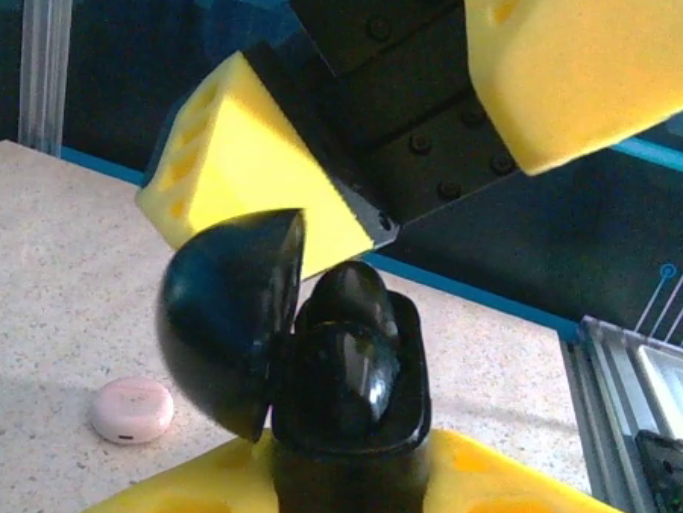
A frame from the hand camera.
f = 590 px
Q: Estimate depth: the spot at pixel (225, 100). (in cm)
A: 12.3
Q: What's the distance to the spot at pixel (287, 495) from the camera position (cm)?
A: 6.9
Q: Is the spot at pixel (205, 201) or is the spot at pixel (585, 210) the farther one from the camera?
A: spot at pixel (585, 210)
